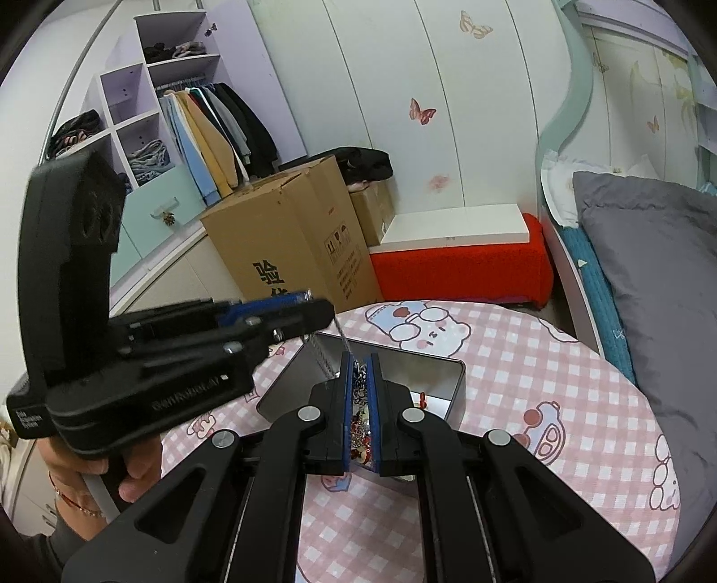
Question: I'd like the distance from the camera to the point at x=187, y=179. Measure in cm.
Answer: around 90.5 centimeters

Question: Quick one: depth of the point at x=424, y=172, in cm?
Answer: around 121.3 centimeters

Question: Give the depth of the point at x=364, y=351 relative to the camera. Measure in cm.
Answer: around 23.1 centimeters

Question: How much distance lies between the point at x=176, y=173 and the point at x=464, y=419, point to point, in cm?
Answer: around 120.0 centimeters

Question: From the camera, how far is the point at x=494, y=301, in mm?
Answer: around 1106 millimeters

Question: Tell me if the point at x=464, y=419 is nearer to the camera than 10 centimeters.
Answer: nope

